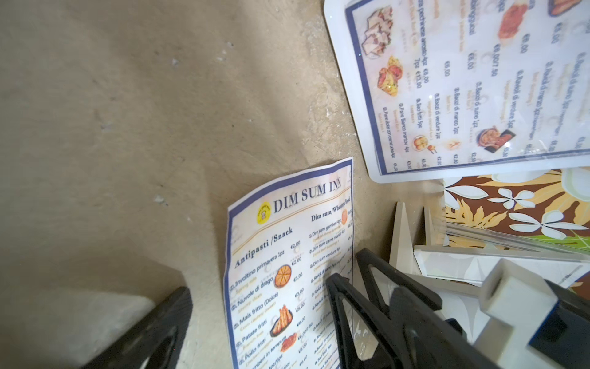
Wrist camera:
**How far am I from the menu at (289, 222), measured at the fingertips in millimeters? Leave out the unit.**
54

